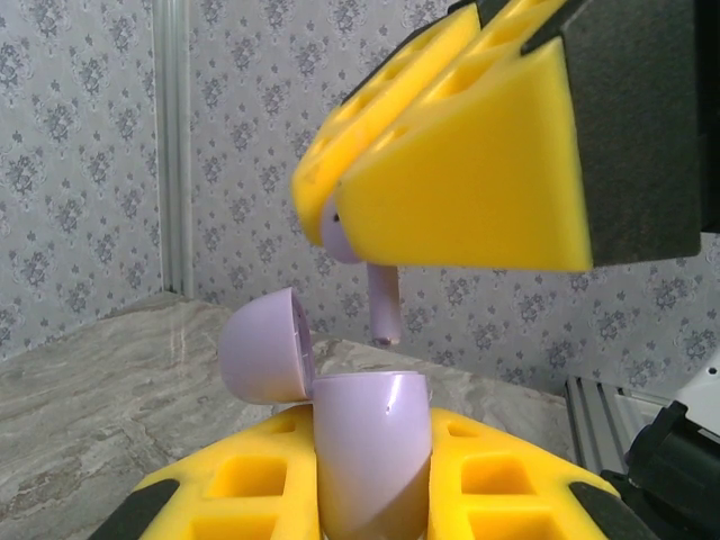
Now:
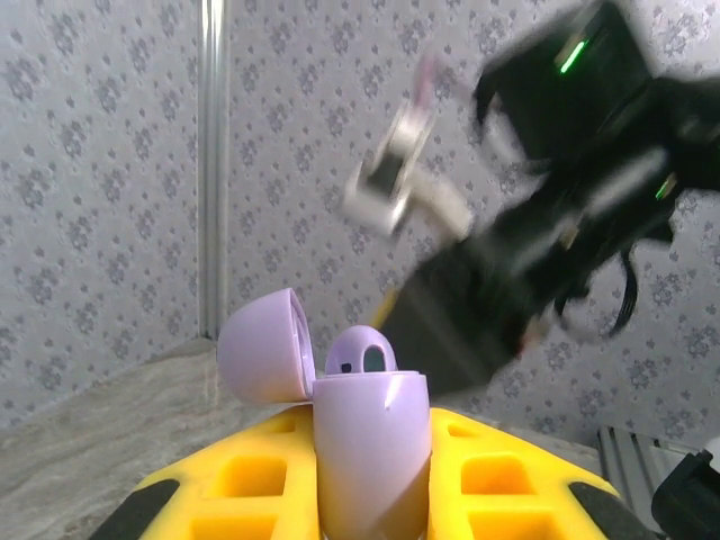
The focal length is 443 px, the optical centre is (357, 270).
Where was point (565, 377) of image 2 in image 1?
[537, 329]
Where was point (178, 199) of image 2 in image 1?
[135, 142]
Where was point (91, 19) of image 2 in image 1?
out of view
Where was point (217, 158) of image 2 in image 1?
[178, 97]
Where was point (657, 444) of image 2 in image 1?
[621, 393]
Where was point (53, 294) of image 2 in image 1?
out of view
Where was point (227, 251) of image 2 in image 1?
[191, 200]
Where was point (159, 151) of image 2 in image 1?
[111, 86]
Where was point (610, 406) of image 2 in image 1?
[578, 357]
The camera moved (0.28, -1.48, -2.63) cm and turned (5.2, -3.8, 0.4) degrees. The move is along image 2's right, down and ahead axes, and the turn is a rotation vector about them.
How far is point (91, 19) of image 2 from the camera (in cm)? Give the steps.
Same point in image 1: out of view, so can't triangulate
Estimated depth ≈ 59.1 cm
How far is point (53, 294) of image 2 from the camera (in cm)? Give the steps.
Same point in image 1: out of view, so can't triangulate
Estimated depth ≈ 60.8 cm
